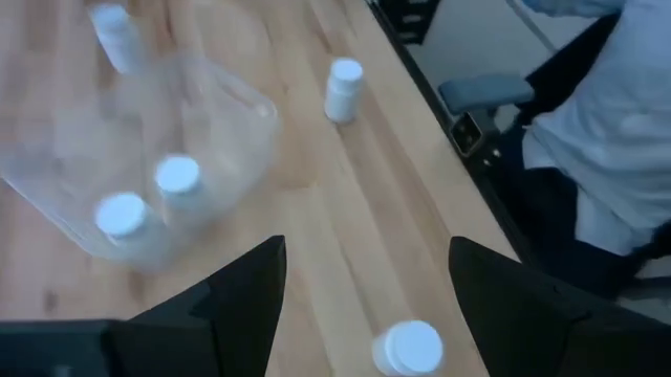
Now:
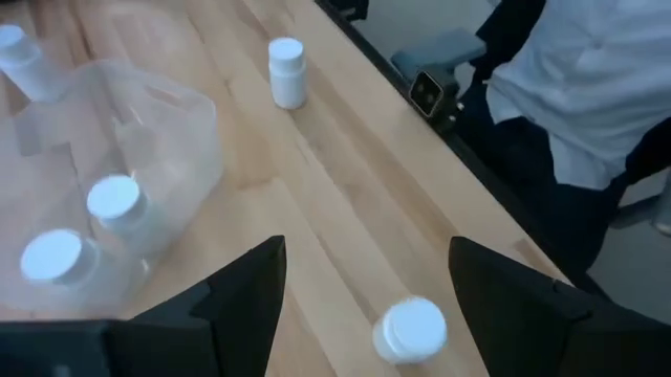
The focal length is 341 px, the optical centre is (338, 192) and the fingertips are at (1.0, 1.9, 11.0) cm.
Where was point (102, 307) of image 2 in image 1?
[143, 264]
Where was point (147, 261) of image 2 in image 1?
[189, 234]
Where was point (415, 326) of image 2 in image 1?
[414, 347]
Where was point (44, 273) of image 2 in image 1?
[109, 229]
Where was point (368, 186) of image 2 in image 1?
[395, 209]
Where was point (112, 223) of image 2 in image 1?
[169, 196]
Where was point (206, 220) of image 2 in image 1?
[243, 209]
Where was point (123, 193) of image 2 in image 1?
[186, 173]
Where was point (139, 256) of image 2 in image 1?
[184, 228]
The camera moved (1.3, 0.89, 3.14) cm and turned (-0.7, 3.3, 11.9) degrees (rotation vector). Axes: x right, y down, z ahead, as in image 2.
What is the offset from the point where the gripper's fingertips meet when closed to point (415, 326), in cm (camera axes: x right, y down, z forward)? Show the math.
Match in image 1: (414, 347)
Lens distortion: small
With the camera's turn undone = (414, 347) rotated by (0.7, -3.3, -11.9) degrees = (423, 323)
Parallax in x = 423 - 415 = 8 px, too small to triangulate
Depth by eye ≈ 23.3 cm
Right of the camera = (x - centre x) * depth / focal length = (415 - 338) * 23.3 / 341 = 5.3 cm
Down from the camera = (y - centre y) * depth / focal length = (326 - 192) * 23.3 / 341 = 9.2 cm
Offset = (right, down, depth) - fingertips = (5.3, 9.2, 23.3) - (1.0, 1.9, 11.0) = (4.3, 7.3, 12.3) cm
Between the fingers? no
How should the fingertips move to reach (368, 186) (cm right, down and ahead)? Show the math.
Match in image 1: (395, 209)
Lens distortion: small
With the camera's turn undone = (395, 209) rotated by (0.7, -3.3, -11.9) degrees = (377, 195)
Parallax in x = 377 - 368 = 9 px, too small to triangulate
Depth by eye ≈ 37.2 cm
Right of the camera = (x - centre x) * depth / focal length = (368 - 338) * 37.2 / 341 = 3.3 cm
Down from the camera = (y - centre y) * depth / focal length = (186 - 192) * 37.2 / 341 = -0.7 cm
Offset = (right, down, depth) - fingertips = (3.3, -0.7, 37.2) - (1.0, 1.9, 11.0) = (2.3, -2.6, 26.2) cm
Between the fingers? no
